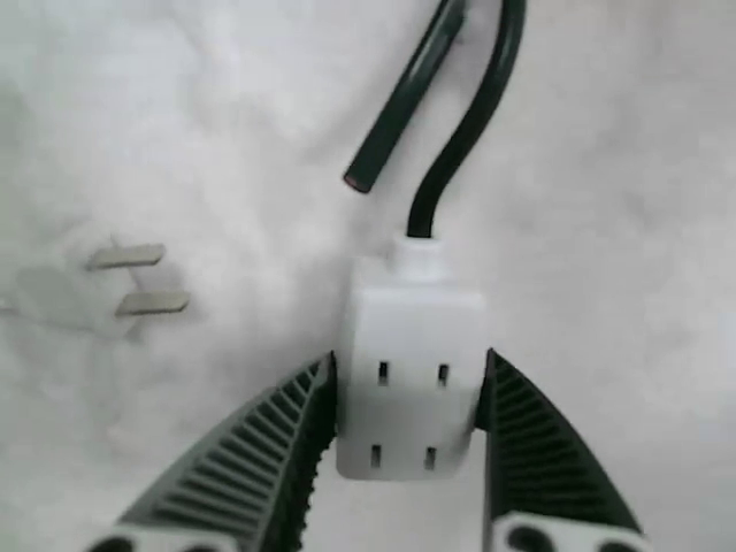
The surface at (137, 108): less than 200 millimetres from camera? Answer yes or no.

yes

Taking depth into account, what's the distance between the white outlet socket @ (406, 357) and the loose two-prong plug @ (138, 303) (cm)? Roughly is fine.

The distance is about 6 centimetres.

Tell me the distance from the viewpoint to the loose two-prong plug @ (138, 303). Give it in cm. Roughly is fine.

Roughly 11 centimetres from the viewpoint.

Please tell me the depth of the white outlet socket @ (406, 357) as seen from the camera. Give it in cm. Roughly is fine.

11 centimetres, roughly.

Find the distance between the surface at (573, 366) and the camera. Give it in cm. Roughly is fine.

That's 12 centimetres.

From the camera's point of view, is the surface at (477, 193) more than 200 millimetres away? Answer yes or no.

no

